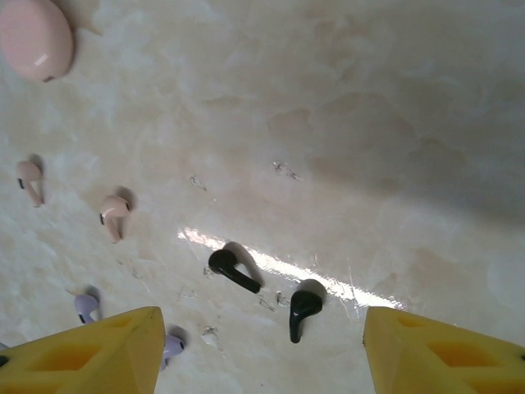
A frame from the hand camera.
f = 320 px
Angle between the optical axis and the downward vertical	23°
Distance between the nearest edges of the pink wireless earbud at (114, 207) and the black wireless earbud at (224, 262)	6 cm
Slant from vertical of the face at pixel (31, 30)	81°
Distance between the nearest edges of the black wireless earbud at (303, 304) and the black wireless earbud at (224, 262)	2 cm
